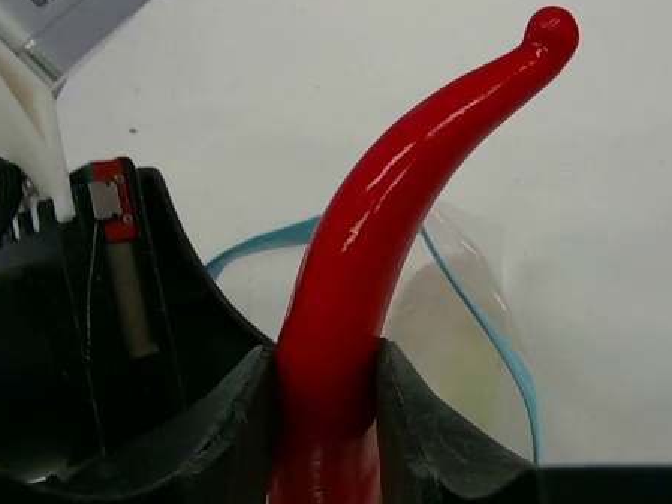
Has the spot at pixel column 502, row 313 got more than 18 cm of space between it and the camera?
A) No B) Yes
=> B)
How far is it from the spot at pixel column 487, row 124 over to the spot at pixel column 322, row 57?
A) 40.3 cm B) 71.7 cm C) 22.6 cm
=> A)
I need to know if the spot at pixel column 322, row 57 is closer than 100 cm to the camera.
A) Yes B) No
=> A)
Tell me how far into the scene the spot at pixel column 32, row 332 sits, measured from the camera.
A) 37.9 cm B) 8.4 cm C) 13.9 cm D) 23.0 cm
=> C)
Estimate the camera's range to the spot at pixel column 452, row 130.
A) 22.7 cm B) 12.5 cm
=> B)
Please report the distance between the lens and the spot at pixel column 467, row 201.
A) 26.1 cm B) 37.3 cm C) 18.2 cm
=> B)
